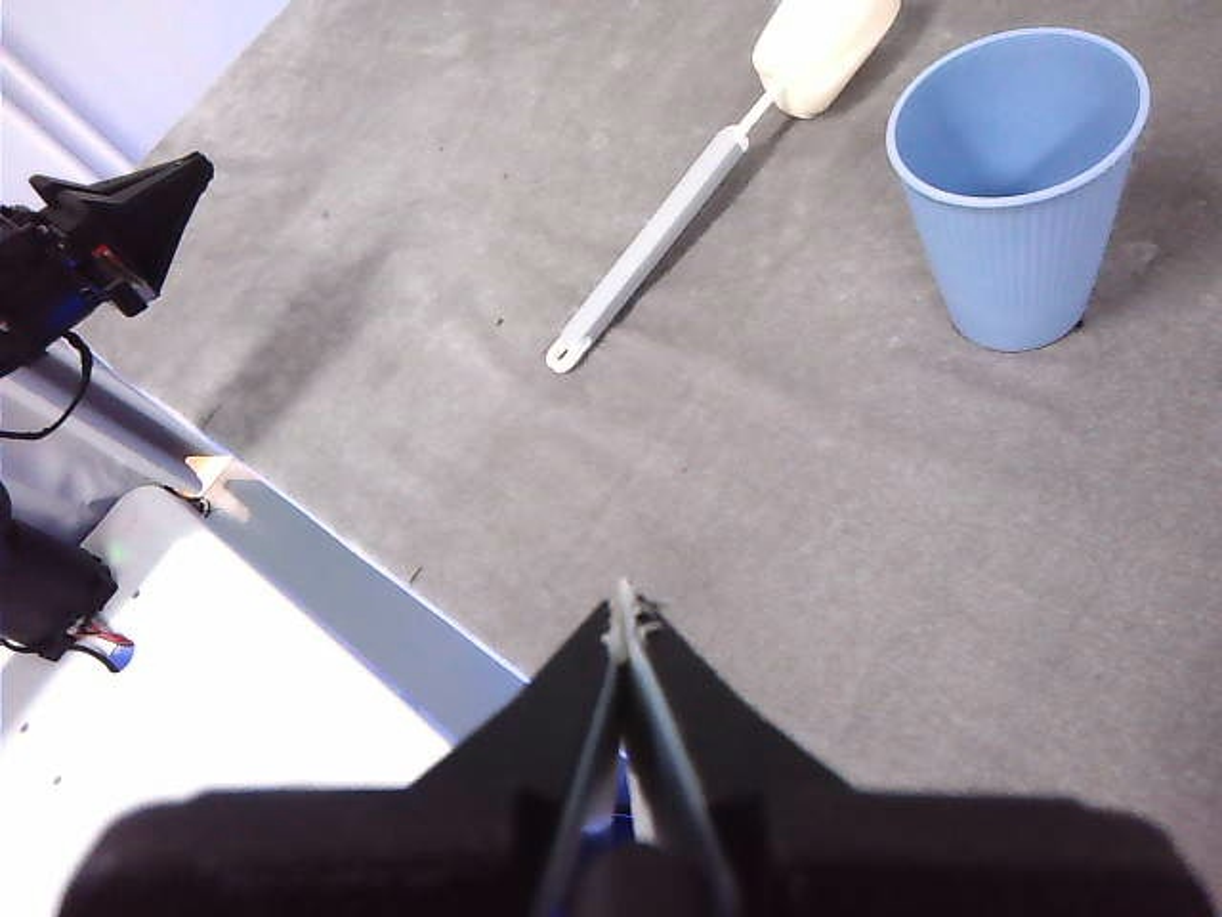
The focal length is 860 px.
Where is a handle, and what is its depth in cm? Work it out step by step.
Location: (728, 148)
Edges: (552, 369), (741, 129)
Span in pixels = √((741 − 552)² + (369 − 129)²) = 305 px
True span ≈ 16.4 cm
Distance = focal length × true span ÷ span in pixels = 860 × 16.4 ÷ 305 = 46.2 cm
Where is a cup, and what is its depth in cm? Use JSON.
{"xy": [1012, 138], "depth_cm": 34.3}
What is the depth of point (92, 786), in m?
0.463
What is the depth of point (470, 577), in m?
0.426
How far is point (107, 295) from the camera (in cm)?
43.6
